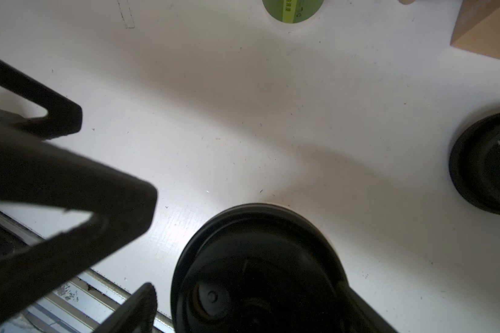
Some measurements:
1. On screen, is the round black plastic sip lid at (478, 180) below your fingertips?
No.
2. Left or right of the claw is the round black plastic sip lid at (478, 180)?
Right.
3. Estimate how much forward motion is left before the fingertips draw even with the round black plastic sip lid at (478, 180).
3.8 in.
